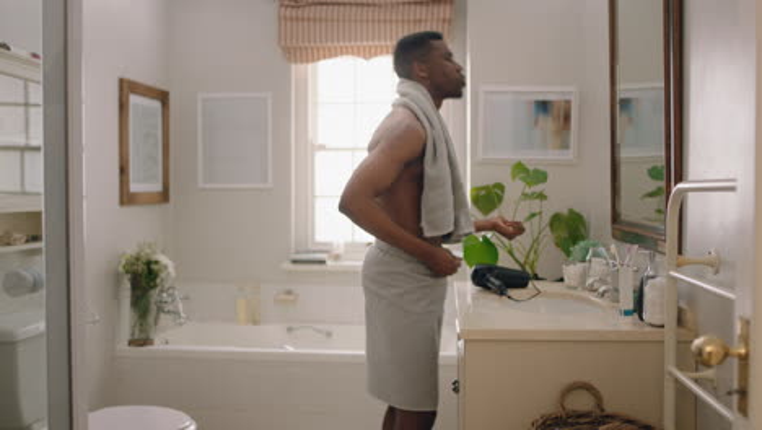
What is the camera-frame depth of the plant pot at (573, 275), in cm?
272.7
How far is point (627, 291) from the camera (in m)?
1.995
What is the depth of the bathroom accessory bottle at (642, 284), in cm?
192.0
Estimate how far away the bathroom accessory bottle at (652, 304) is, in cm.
182.0
